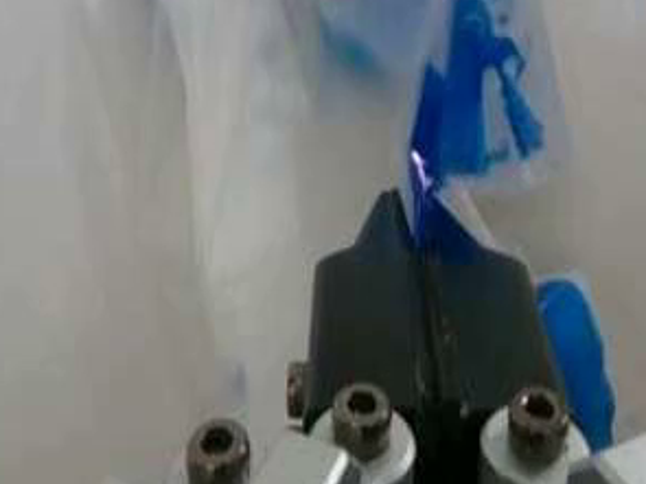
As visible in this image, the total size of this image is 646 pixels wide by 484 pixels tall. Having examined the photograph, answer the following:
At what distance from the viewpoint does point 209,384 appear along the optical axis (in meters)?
0.350

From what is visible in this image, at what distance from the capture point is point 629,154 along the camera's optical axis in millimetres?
461

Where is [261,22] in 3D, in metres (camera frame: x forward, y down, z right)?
(0.315, -0.073, -0.027)

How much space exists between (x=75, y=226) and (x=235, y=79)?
0.092 m

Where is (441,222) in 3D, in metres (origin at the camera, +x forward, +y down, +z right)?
(0.126, -0.003, 0.021)

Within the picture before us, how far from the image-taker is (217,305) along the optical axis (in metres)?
0.319

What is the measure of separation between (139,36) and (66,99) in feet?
0.126

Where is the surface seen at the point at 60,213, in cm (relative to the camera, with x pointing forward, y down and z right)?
(32.3, -1.0, -11.8)

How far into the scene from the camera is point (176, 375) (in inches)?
14.48

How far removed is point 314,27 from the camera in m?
0.343

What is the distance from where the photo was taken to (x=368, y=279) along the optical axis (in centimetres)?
11.9

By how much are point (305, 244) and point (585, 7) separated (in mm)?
199

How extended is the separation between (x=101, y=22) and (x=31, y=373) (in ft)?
0.404

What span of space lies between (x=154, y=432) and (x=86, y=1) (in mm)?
162

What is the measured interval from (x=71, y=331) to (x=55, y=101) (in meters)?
0.080

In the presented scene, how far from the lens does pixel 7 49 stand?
0.300 metres

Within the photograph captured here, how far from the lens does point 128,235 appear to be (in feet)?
1.126

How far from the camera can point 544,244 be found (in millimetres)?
463
